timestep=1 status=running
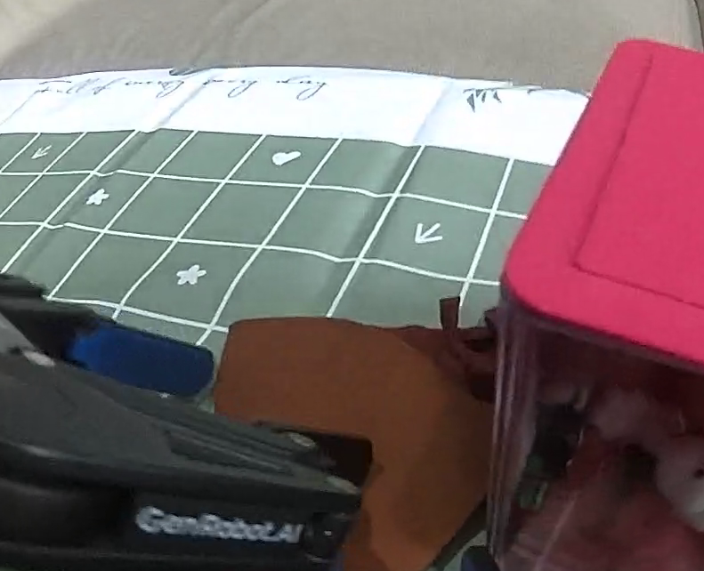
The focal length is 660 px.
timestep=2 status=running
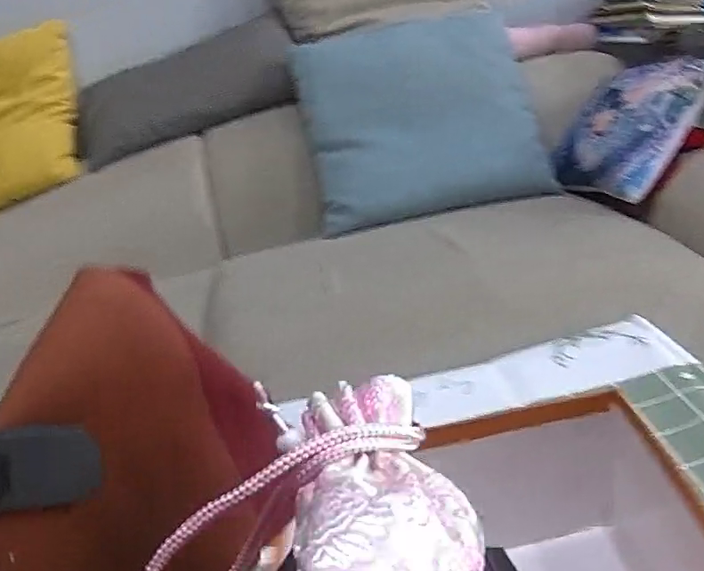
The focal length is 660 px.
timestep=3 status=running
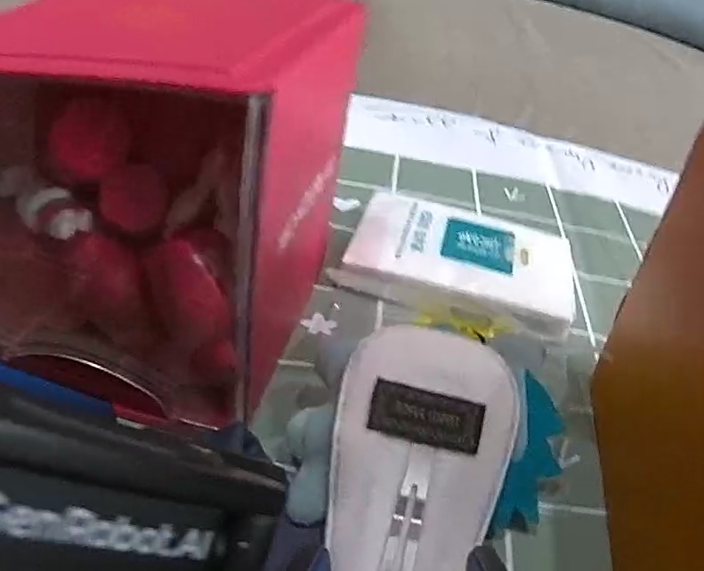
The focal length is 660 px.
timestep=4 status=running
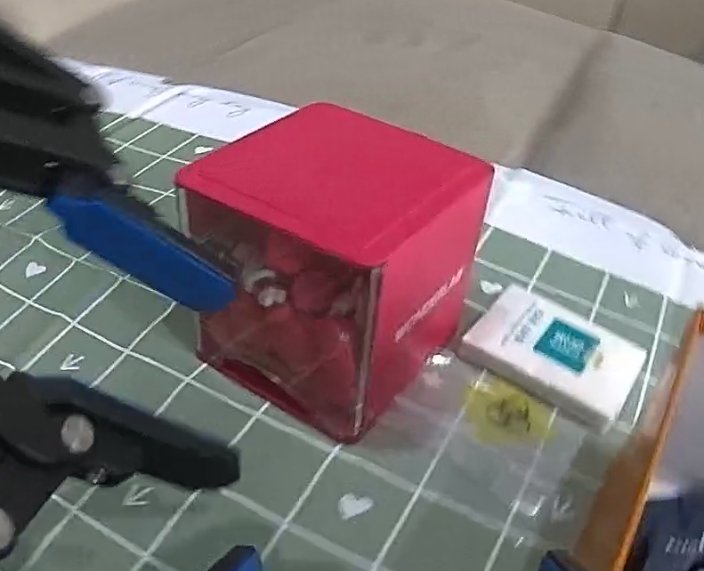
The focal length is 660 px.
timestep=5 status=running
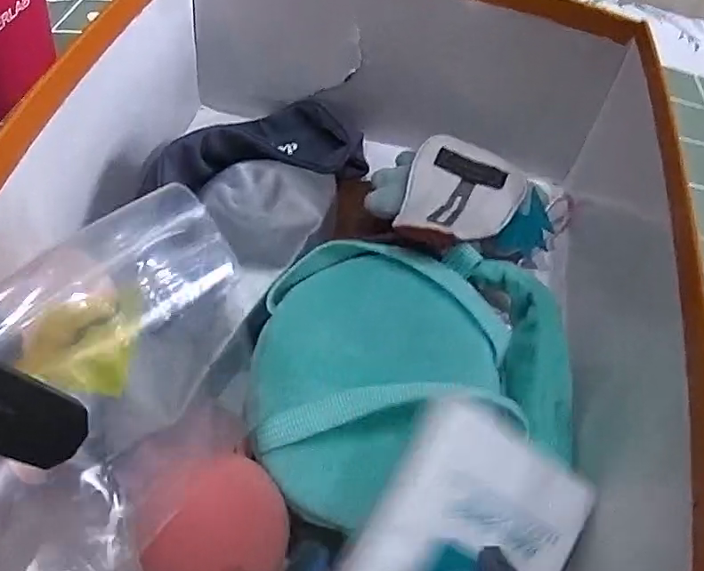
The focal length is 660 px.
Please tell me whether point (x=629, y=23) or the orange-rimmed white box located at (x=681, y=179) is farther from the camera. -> point (x=629, y=23)
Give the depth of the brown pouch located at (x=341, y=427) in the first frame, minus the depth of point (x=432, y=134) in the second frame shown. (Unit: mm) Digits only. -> -976
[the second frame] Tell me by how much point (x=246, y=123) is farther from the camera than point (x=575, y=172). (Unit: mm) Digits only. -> 181
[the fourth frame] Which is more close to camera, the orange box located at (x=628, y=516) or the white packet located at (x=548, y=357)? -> orange box
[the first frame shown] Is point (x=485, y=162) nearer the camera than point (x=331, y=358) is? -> no
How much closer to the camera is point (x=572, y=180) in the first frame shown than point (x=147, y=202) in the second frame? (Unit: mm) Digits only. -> 1196
